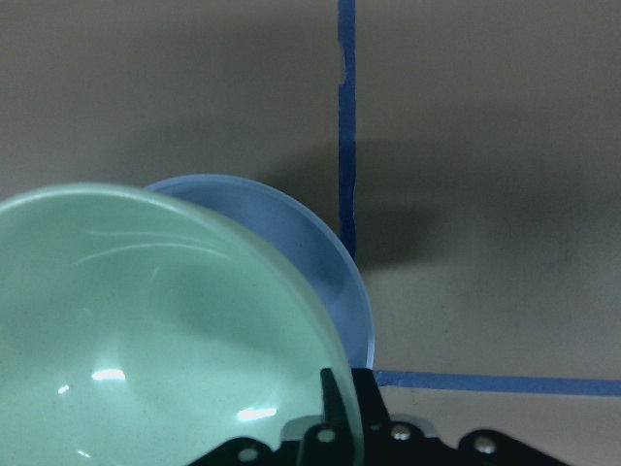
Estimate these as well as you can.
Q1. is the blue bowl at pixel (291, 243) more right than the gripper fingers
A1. nope

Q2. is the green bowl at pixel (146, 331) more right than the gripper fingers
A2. nope

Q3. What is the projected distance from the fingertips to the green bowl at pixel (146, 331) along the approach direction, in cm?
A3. 1.9 cm

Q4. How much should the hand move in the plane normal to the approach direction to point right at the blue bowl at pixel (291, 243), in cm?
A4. 2.6 cm left, then 4.1 cm up

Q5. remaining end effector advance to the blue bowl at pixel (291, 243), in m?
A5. 0.102 m

